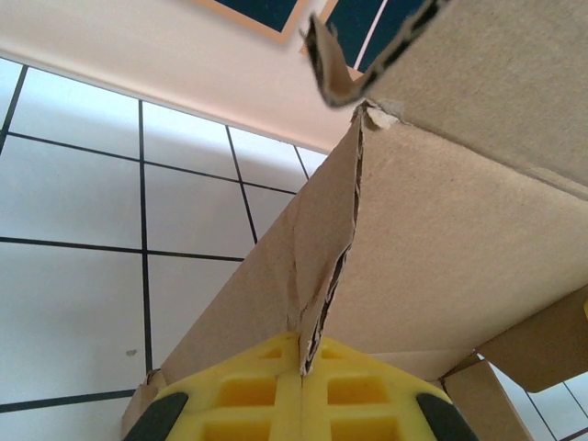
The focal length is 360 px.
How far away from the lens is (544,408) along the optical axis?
39.7 cm

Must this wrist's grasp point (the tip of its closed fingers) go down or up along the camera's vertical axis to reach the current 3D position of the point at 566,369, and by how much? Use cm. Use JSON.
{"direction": "down", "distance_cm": 7.3}

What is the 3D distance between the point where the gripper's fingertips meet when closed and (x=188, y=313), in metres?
0.18

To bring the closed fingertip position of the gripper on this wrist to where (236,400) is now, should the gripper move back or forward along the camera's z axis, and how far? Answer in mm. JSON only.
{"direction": "back", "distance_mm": 22}

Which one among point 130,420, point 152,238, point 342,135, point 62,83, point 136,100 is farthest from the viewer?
point 342,135

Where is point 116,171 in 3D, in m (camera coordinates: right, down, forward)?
(-0.148, -0.043, 0.305)

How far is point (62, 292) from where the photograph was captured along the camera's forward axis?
0.22m

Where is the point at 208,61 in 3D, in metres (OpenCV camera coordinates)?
(-0.096, -0.184, 0.412)

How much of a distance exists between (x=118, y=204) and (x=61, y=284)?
81 millimetres

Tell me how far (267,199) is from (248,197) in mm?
24

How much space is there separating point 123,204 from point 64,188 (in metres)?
0.04

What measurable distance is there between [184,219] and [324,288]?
0.810 feet

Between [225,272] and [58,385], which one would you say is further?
[225,272]

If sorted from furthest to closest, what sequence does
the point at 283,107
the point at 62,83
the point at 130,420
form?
the point at 283,107
the point at 62,83
the point at 130,420

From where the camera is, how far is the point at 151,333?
0.764ft

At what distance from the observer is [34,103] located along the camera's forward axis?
0.31 m

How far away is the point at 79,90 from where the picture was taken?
34.6 centimetres

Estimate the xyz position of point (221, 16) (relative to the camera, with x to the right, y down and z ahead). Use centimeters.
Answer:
(-7.4, -21.8, 38.2)

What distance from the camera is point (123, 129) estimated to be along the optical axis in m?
0.34

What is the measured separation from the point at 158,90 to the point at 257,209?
0.19 meters

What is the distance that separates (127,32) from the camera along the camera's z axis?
0.37m

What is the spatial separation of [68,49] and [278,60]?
0.22 metres

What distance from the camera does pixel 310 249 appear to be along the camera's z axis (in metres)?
0.10

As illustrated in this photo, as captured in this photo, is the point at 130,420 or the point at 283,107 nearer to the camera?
the point at 130,420

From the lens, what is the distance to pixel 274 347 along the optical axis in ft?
0.27

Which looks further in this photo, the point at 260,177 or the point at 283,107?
the point at 283,107

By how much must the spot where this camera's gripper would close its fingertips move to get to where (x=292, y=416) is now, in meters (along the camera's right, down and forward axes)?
(-0.001, -0.003, -0.035)
